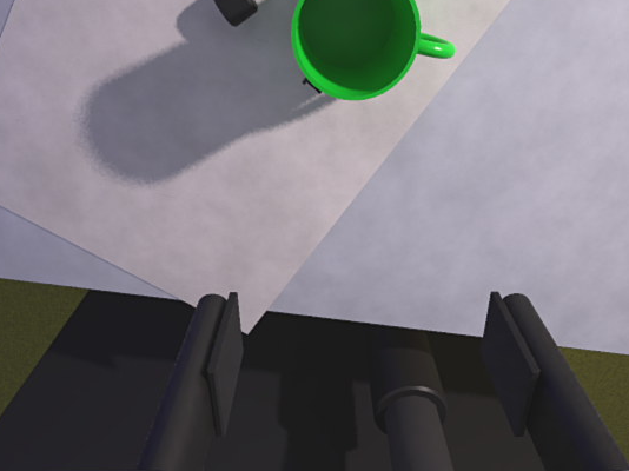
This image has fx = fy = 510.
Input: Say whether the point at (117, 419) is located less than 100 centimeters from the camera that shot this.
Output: Yes.
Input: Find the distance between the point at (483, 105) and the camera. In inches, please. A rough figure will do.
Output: 18
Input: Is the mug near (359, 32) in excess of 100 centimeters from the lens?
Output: No.
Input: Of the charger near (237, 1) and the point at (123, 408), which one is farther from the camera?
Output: point at (123, 408)
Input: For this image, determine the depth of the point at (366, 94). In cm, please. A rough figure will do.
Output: 35
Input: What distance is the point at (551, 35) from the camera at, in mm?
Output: 436
